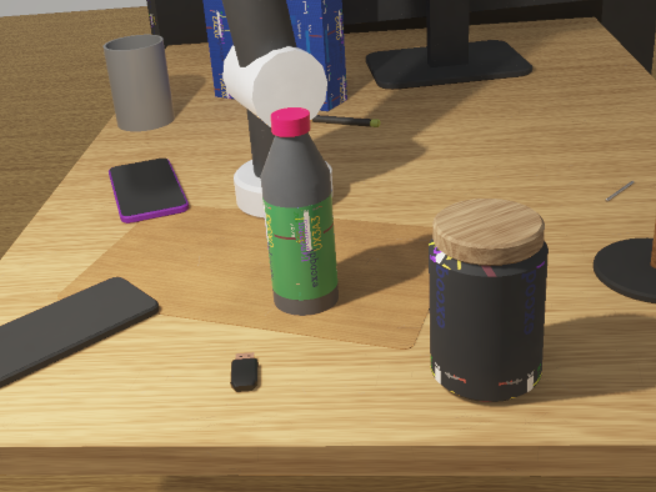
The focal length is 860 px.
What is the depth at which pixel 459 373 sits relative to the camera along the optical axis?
23.11 inches

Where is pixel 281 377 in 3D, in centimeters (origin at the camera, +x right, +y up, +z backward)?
(-3.4, -9.6, -63.3)

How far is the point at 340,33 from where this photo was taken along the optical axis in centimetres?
112.7

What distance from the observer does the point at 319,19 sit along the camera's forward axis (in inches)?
42.68

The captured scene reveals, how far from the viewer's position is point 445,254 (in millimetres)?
557

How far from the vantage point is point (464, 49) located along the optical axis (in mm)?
1240

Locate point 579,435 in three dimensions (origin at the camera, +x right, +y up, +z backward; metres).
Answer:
(0.159, -0.120, -0.563)

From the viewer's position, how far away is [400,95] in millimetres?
1179

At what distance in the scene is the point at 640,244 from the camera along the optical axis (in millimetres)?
759

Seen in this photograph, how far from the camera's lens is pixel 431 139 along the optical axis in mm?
1029

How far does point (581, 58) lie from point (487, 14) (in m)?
0.254

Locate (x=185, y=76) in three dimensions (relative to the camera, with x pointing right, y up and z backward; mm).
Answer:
(-224, 266, -1335)

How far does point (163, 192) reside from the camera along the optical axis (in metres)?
0.920

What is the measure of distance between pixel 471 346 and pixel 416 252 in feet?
0.727
